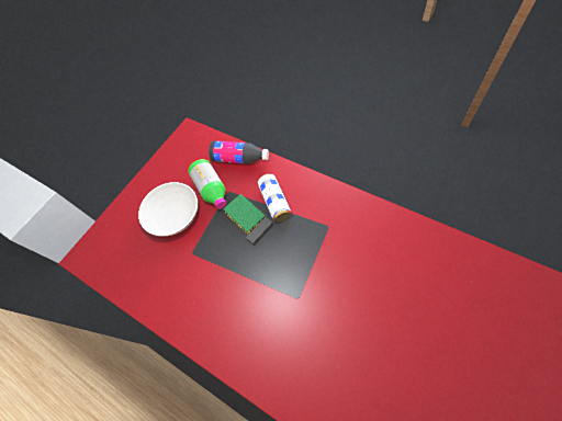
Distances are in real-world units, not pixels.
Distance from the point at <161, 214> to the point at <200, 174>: 16.7 centimetres
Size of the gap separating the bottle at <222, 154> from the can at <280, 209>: 6.4 centimetres
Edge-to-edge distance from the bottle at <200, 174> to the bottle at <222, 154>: 1.7 centimetres
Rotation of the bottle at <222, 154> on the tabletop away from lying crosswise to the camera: 10 degrees
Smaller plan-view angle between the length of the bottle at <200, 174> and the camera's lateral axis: 59 degrees
